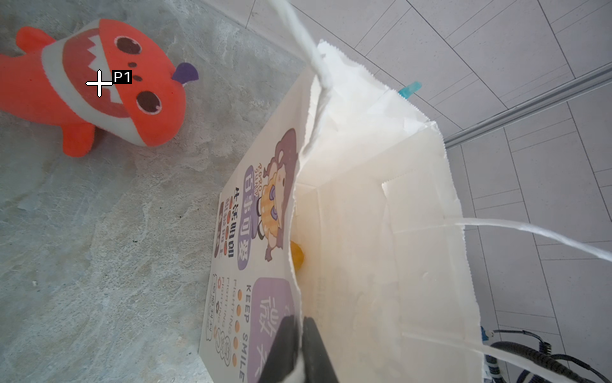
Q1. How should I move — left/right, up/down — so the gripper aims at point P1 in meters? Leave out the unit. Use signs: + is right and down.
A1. (-0.194, -0.091)

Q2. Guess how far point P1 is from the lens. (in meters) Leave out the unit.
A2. 0.213

